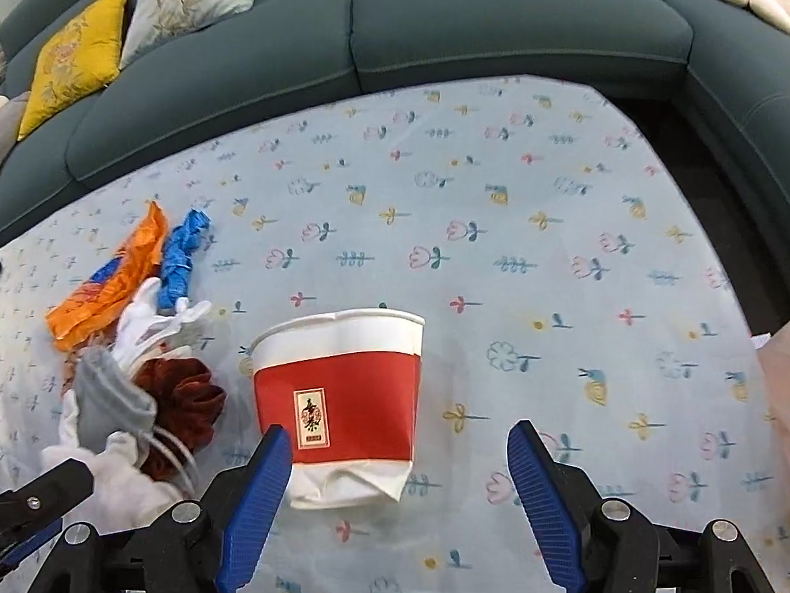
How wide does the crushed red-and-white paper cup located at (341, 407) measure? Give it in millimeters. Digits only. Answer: 75
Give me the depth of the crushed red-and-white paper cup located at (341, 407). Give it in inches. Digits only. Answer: 6.8
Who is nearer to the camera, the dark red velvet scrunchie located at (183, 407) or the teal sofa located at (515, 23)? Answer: dark red velvet scrunchie
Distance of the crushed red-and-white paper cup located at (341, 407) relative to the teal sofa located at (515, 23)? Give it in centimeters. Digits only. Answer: 70.8
